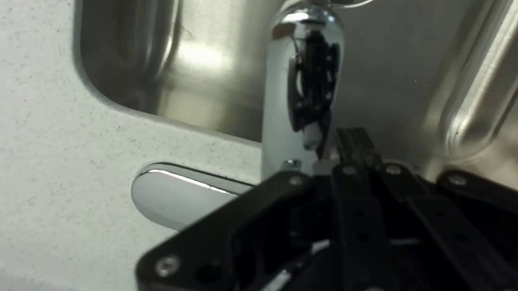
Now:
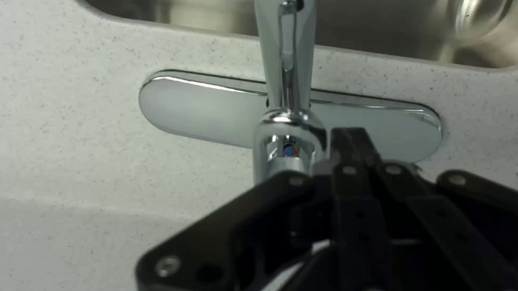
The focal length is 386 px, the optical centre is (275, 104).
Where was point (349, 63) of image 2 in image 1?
hidden
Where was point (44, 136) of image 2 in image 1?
[29, 209]
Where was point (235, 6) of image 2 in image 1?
[238, 98]
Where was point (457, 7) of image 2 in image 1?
[448, 124]
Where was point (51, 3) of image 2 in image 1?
[64, 89]
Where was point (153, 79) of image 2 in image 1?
[149, 171]
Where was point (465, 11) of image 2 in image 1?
[455, 129]
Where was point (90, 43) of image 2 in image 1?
[94, 128]
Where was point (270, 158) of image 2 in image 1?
hidden
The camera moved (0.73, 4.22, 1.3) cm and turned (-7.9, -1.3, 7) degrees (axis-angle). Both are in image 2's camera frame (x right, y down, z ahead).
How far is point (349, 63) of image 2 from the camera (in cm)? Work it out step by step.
In image 1: hidden, so can't triangulate
Depth by eye ≈ 30.4 cm
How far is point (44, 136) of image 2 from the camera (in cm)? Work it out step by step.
In image 1: (29, 209)
Lens distortion: small
With the camera's turn undone = (29, 209) rotated by (7.9, 1.3, -7) degrees = (59, 180)
Disparity in y = 180 − 136 = 44 px
Pixels from centre = 180 − 104 = 76 px
Depth = (focal length × move down − pixels from centre × move ahead) / disparity = (386 × 4.22 − 76 × 1.3) / 44 = (1628.92 − 98.8) / 44 = 1530.12 / 44 = 34.8 cm
